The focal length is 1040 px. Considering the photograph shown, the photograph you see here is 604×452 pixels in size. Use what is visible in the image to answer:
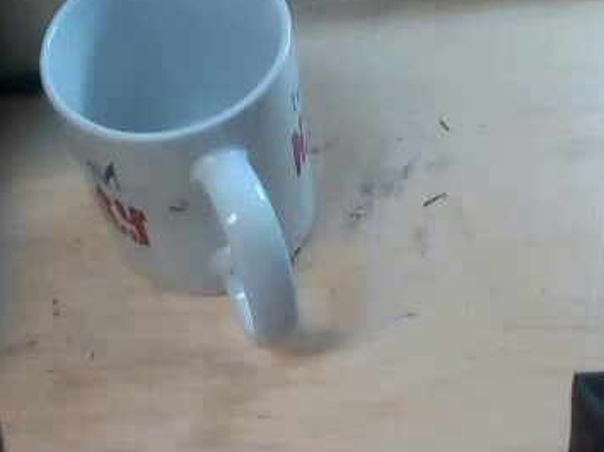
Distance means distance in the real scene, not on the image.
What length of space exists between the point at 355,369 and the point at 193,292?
69 millimetres

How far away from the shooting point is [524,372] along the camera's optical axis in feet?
1.191

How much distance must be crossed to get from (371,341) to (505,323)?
48 mm

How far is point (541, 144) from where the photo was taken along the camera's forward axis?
0.418 meters

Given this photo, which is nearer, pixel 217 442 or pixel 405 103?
pixel 217 442

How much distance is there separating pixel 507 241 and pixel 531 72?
0.085 m

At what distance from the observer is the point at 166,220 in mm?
350

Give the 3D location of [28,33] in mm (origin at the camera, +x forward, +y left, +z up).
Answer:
(440, 116, 82)

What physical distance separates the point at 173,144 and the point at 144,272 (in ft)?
0.285

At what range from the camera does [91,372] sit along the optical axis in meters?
0.378

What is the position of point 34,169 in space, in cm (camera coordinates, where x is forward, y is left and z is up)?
(43.4, 11.2, 2.4)

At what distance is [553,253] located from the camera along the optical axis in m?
0.389

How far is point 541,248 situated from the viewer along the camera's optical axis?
1.282 ft

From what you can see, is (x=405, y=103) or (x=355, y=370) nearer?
(x=355, y=370)

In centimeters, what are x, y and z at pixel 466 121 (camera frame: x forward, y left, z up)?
(42.7, -6.7, 4.2)

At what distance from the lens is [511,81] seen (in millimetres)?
437

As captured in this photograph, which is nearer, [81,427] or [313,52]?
[81,427]

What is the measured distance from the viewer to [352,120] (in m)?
0.433

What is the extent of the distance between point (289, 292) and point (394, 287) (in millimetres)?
74

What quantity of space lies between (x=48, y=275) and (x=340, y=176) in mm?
122

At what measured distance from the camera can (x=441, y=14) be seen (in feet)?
1.514
